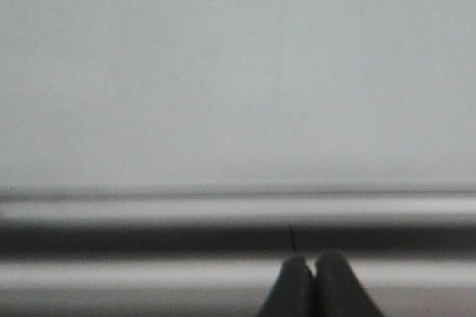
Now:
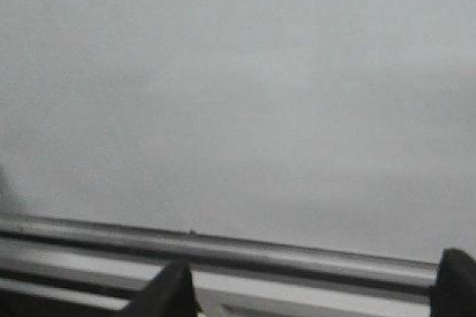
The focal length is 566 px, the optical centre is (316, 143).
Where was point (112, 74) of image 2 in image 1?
out of view
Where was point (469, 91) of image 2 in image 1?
out of view
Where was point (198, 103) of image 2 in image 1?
out of view
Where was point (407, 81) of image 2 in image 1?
out of view
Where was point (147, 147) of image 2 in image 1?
out of view
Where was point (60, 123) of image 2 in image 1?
out of view
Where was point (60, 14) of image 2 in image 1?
out of view
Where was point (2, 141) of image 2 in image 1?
out of view
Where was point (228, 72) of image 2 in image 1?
out of view
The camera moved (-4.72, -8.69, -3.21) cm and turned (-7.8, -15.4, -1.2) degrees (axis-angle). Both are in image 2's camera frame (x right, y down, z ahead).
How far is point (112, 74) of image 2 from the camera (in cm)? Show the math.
In image 1: out of view, so can't triangulate
Estimated depth: about 30.8 cm
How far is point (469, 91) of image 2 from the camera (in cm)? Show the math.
In image 1: out of view, so can't triangulate
Estimated depth: about 24.6 cm
